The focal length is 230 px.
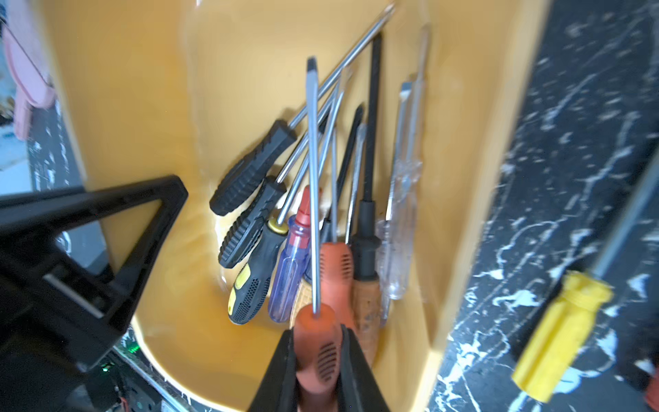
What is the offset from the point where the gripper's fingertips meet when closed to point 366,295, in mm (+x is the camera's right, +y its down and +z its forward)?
(26, -4, 38)

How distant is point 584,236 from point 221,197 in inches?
8.35

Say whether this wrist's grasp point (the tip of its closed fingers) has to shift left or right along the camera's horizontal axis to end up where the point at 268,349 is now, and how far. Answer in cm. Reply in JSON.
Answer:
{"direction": "left", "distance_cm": 4.0}

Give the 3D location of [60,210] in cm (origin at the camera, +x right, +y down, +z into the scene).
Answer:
(-10.1, 0.0, 9.0)

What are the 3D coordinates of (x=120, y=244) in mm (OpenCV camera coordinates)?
(-100, 17, 116)

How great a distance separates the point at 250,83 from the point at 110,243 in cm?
11.2

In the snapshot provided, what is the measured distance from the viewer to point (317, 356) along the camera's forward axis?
0.208 ft

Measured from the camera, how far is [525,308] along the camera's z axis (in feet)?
0.453

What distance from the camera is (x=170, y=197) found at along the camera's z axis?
134mm

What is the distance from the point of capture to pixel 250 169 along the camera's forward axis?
145 millimetres

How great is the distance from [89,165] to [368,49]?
147mm

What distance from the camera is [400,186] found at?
0.133m

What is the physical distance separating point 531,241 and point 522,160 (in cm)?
4.4

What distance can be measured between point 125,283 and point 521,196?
0.212m

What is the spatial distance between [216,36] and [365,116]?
10.3cm

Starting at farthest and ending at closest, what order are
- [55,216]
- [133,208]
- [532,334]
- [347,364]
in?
1. [532,334]
2. [133,208]
3. [55,216]
4. [347,364]

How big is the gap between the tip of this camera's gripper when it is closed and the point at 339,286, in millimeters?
32

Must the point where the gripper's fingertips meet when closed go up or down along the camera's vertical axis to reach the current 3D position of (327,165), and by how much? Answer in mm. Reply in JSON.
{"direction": "up", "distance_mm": 76}

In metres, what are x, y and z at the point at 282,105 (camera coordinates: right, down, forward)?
(-0.024, -0.061, 0.145)

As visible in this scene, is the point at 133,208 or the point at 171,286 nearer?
the point at 133,208

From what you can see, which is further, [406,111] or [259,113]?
[259,113]

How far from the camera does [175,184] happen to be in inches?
5.37

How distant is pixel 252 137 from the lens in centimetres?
15.4

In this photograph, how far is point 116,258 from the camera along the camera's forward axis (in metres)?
0.115

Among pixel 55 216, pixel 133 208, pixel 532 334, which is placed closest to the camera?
pixel 55 216

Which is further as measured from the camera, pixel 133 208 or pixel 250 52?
pixel 250 52

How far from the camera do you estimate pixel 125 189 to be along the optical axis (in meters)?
0.111
